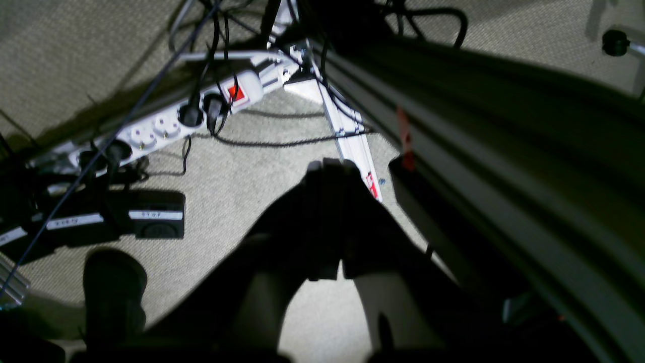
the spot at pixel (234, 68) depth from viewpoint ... 43.4 cm
